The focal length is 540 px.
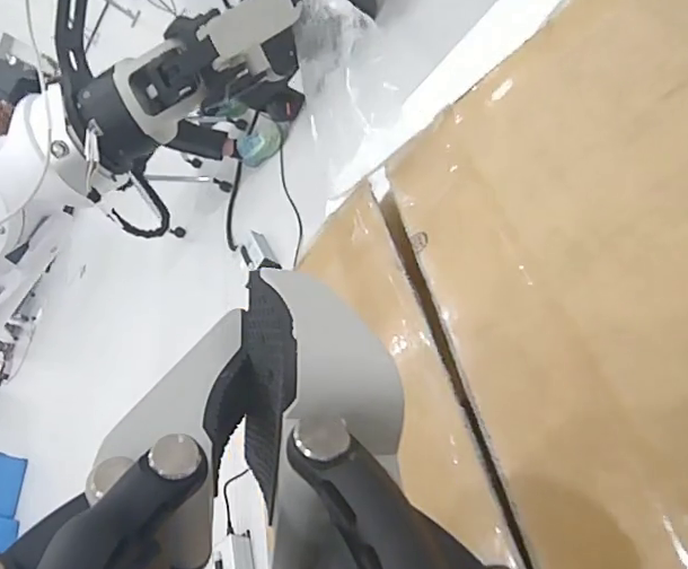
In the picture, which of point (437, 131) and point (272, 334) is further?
point (437, 131)

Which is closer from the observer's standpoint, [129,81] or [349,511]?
[349,511]

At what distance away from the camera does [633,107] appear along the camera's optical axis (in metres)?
0.175

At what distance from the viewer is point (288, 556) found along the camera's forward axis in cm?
9.1

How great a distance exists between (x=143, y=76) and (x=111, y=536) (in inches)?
11.22

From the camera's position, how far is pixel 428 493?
175 millimetres

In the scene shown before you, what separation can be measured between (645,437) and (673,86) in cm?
10.1

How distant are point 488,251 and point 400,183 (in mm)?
69

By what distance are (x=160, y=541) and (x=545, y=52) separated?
0.688 ft

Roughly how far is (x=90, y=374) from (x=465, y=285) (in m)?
3.256

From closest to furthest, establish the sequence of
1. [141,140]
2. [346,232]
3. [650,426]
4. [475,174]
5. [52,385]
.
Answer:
[650,426]
[475,174]
[346,232]
[141,140]
[52,385]

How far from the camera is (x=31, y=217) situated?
328mm

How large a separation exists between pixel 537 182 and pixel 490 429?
0.083 meters

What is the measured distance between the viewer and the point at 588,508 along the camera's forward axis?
0.136 m

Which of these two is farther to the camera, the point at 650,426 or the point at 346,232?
the point at 346,232

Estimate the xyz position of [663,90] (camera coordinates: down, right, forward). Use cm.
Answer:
(-5.6, 9.1, 16.9)

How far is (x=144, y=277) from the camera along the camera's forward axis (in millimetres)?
2912

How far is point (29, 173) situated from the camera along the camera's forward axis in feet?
1.021

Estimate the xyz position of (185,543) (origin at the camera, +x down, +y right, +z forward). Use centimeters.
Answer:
(4.1, -2.5, 8.1)

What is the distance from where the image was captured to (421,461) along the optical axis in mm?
182

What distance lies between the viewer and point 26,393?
3.969 meters

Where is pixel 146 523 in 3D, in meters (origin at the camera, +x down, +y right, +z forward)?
(0.034, -0.028, 0.072)

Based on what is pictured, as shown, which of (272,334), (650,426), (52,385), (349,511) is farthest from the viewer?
(52,385)
